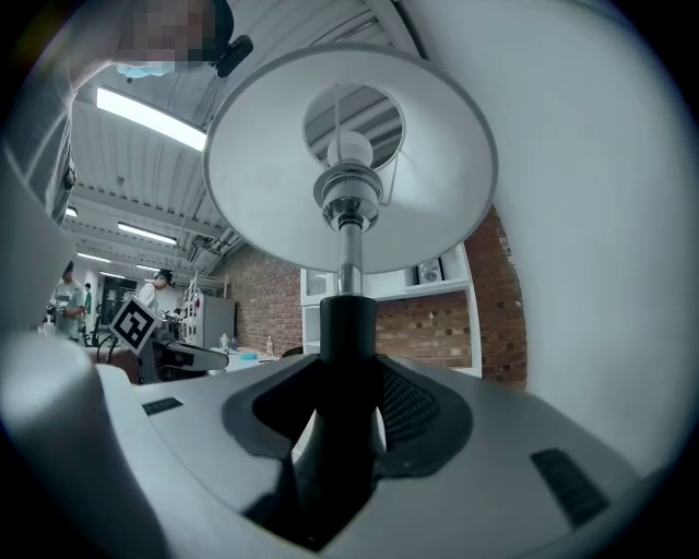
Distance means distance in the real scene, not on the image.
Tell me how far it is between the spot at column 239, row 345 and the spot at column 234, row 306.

0.67 m

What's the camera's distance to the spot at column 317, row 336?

1.12 m

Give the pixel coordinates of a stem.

column 347, row 361

